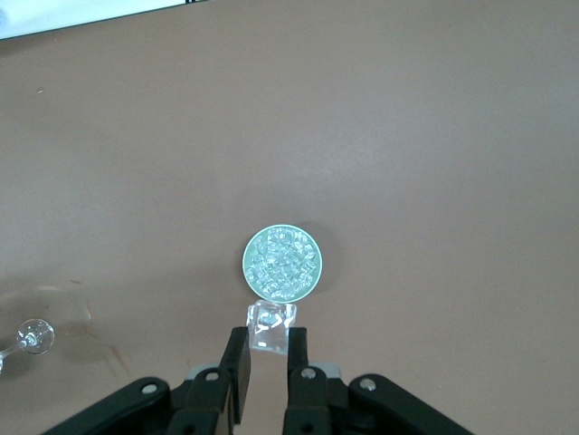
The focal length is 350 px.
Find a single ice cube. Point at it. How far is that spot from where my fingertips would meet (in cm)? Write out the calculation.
Where the fingertips would meet: at (268, 346), depth ≈ 16.4 cm
Single ice cube: at (270, 324), depth ≈ 17.1 cm
Ahead = object depth − fingertip depth = 17.1 − 16.4 = 0.7 cm
Right of the fingertips ≈ 0.0 cm
Down from the fingertips ≈ -0.8 cm
Straight-line distance = √(ahead² + right² + down²) = √(0.7² + 0.0² + (-0.8)²) = 1.1 cm
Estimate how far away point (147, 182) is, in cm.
63.9
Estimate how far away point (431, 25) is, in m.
0.614
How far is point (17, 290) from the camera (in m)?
0.655
